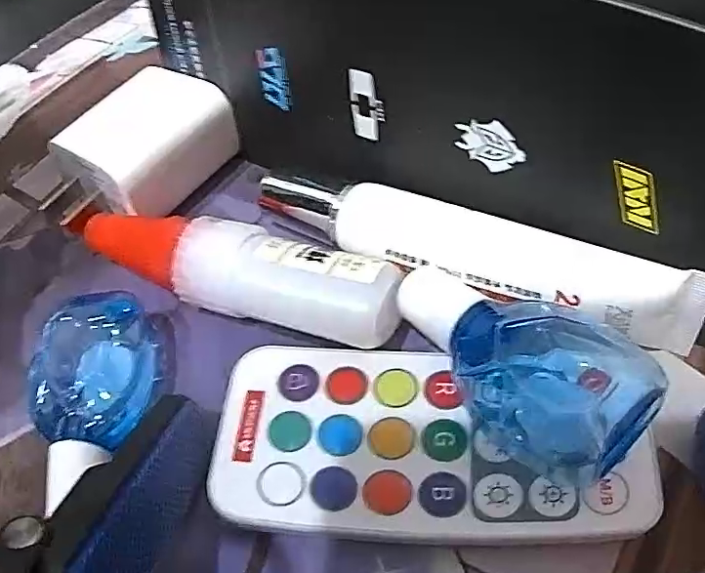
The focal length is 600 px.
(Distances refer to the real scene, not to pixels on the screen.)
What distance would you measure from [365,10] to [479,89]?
0.029 metres

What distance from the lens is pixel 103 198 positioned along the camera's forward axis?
15.4 centimetres

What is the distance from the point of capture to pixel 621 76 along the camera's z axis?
8.9 cm

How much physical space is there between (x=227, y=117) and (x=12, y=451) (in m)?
0.106

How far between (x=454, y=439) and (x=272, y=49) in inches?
3.88

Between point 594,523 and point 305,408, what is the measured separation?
59 millimetres

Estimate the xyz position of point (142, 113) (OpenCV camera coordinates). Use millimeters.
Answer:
(-61, -47, 159)

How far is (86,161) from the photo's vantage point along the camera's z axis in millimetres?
149

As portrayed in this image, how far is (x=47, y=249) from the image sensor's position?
0.166 meters

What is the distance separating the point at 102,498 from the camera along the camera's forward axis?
0.266 feet

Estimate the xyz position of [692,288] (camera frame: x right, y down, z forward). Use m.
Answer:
(0.064, 0.001, 0.100)

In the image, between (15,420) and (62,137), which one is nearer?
(15,420)

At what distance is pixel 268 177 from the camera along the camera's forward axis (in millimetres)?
152

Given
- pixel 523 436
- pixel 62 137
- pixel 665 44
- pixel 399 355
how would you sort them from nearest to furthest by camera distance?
pixel 665 44, pixel 523 436, pixel 399 355, pixel 62 137

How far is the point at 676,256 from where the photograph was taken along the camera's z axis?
107 millimetres

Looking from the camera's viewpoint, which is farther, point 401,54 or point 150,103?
point 150,103

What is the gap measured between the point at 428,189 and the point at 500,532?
3.09 inches

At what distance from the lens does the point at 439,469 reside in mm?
106

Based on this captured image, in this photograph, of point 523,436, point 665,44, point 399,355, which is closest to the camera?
point 665,44

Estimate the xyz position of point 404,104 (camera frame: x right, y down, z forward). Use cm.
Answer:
(1.1, -3.9, 12.4)

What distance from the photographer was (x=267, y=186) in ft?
0.494

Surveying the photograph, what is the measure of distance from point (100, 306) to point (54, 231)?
0.191 ft

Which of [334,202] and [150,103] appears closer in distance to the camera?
[334,202]
